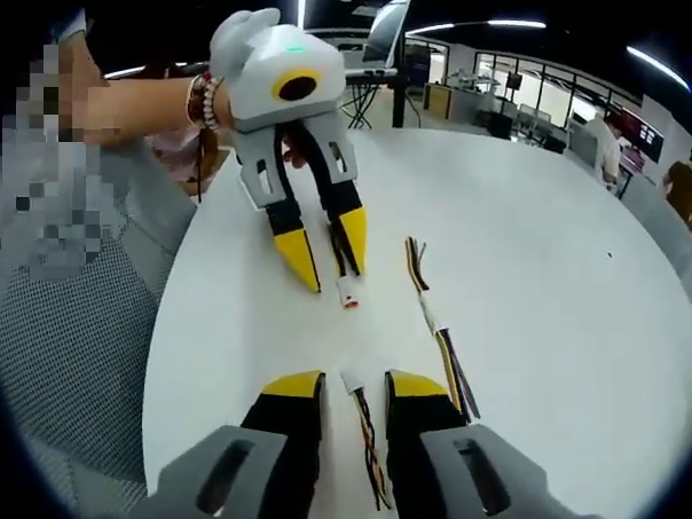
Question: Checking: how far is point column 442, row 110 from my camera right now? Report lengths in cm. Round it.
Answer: 400

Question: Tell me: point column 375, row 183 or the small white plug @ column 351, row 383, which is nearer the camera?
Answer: small white plug @ column 351, row 383

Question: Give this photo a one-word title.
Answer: Wiring

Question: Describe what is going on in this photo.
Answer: Two grippers are working over a white table with short bundles of coloured wires that have small connectors on them. A person's arm reaches in from the left to hold the far gripper, while the jaws of the near one show at the bottom edge. Behind the table is a large indoor space with ceiling lights, windows and a few people.

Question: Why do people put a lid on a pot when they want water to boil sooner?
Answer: The lid traps heat and steam, so the water warms up faster.

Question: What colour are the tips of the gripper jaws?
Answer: The tips of the jaws are yellow.

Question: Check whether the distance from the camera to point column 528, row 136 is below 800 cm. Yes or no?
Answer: Yes.

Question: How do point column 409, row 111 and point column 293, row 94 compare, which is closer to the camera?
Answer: point column 293, row 94

